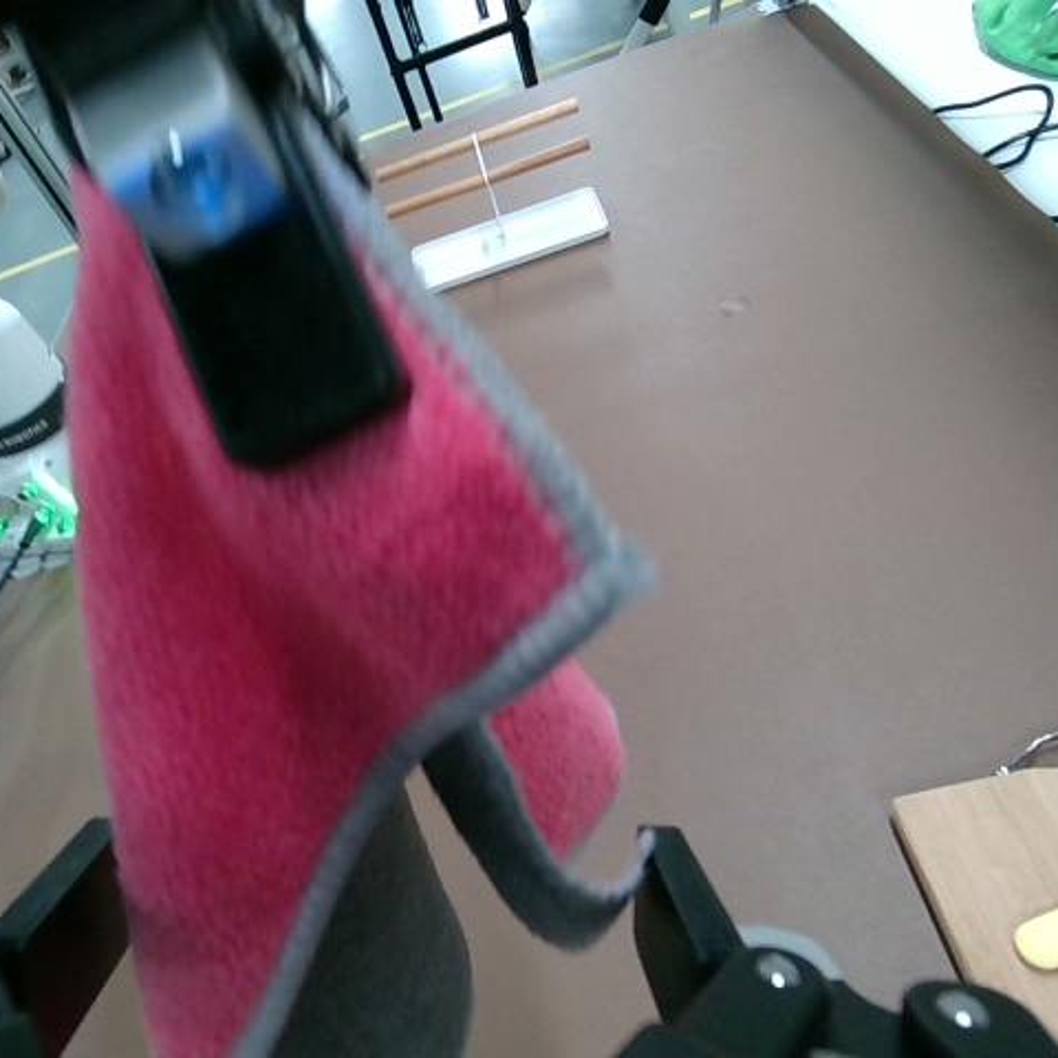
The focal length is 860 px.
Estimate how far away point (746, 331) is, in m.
0.807
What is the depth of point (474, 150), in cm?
124.2
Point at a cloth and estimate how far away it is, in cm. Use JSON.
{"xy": [314, 627], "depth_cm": 11.9}
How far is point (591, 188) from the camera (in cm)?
106.3
